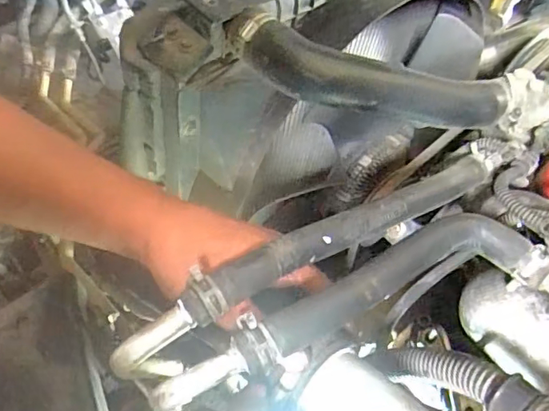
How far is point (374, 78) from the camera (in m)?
0.467
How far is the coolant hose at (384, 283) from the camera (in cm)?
35.2
